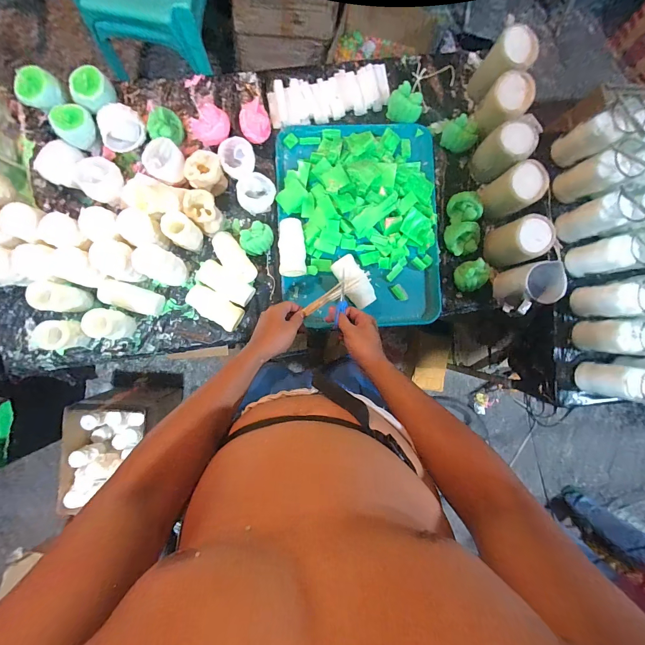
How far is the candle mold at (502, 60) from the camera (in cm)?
65.7
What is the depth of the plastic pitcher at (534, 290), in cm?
66.2
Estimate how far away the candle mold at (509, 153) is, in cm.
64.2
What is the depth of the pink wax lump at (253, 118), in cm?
65.7
